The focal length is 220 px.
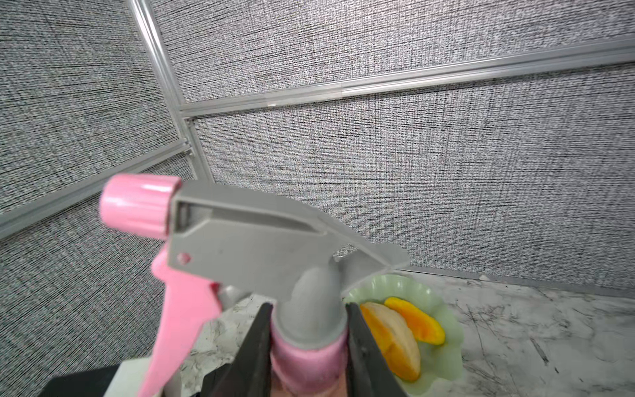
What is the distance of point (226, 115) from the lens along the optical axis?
63.0 cm

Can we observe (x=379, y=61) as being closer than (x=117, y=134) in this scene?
Yes

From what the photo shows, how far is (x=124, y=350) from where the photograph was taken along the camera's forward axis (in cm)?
53.8

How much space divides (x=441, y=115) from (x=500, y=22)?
0.15 metres

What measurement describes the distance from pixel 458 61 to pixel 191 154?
27.90 inches

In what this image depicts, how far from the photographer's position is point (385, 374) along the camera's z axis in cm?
6.0

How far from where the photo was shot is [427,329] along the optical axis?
44.3 centimetres

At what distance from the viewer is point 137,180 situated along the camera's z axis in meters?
0.07

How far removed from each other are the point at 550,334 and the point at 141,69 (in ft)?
3.53

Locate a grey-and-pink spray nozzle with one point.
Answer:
(262,247)

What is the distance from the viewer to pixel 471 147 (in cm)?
44.0

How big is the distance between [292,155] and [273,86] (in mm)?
170

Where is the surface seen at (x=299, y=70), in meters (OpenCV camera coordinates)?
(-0.023, -0.254, 0.492)

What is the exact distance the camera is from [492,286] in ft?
1.78

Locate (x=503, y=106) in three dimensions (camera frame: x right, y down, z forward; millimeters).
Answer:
(345, -144, 393)

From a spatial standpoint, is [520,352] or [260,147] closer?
[520,352]

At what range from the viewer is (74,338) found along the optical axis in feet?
1.49

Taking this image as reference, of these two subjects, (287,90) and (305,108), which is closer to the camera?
(287,90)
